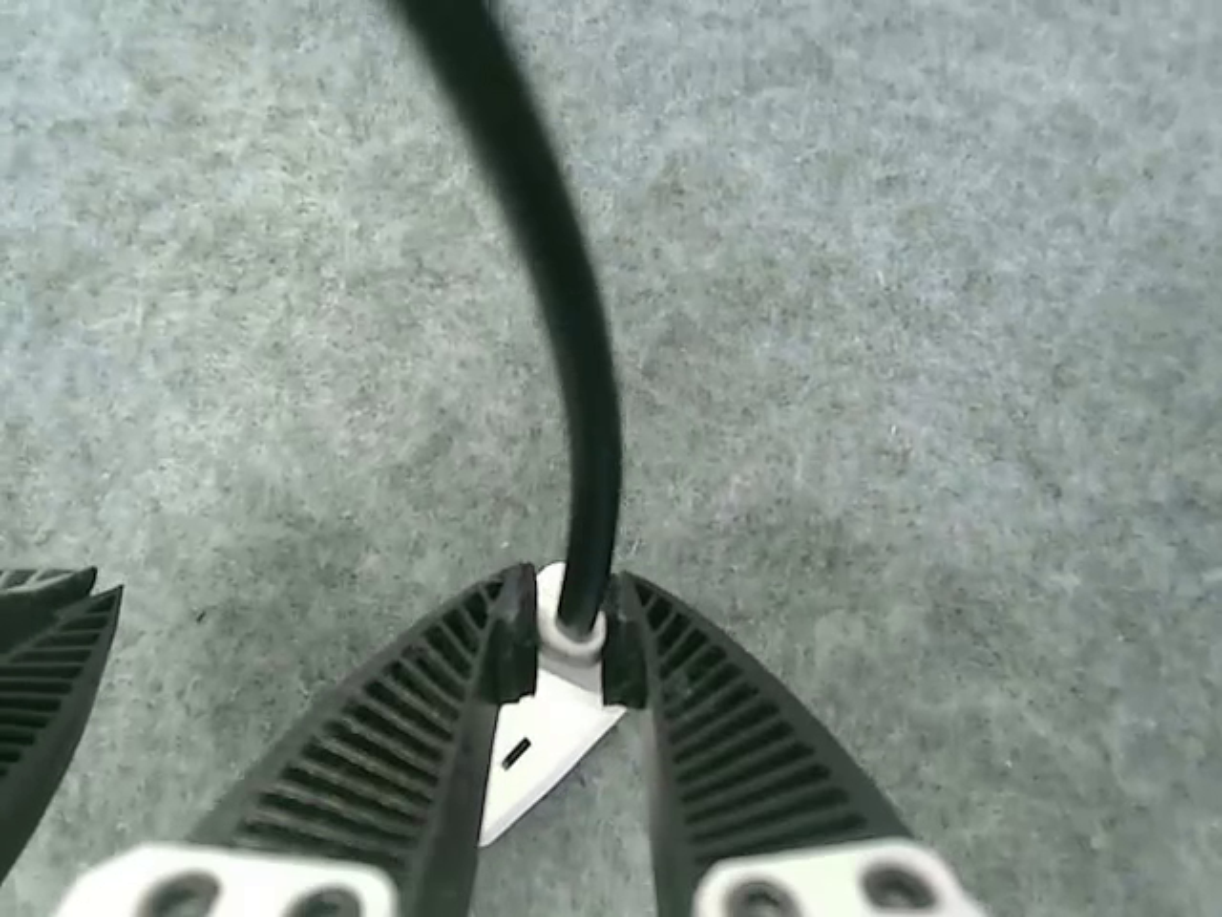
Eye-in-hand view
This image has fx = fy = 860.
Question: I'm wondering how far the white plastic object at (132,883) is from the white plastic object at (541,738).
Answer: 0.093 metres

